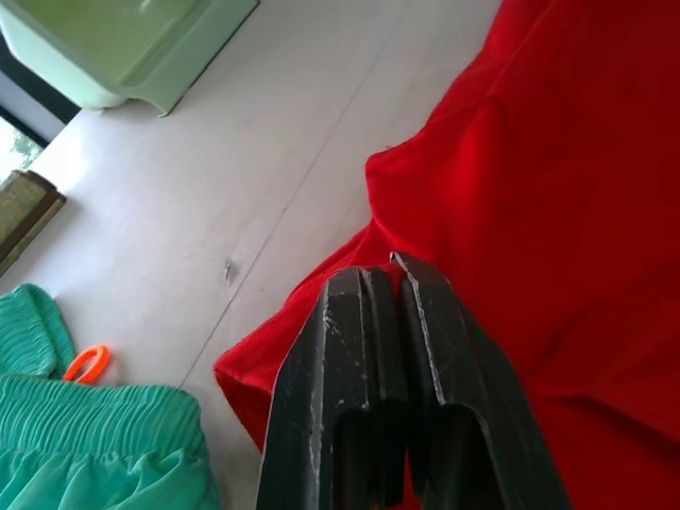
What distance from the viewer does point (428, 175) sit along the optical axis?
156 millimetres

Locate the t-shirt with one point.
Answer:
(563, 213)

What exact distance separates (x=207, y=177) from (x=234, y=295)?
0.095 meters

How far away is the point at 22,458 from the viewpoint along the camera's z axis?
15.9 centimetres

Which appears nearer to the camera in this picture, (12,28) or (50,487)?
(50,487)

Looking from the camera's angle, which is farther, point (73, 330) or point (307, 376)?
point (73, 330)

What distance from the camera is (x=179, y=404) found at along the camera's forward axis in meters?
0.156

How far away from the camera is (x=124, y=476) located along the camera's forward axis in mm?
143

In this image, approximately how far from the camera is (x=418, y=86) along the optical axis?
226 mm

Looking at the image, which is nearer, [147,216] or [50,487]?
[50,487]

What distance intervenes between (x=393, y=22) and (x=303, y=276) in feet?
0.588

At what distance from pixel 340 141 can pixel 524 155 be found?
0.103 meters

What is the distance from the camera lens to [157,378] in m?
0.193

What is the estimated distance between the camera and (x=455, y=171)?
15.2 cm

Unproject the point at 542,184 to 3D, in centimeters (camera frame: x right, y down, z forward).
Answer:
(7.2, -2.5, 14.9)

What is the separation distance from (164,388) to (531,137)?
173mm

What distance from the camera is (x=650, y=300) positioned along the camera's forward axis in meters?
0.119

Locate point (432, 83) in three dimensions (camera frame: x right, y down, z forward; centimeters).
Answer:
(4.9, -9.1, 22.3)
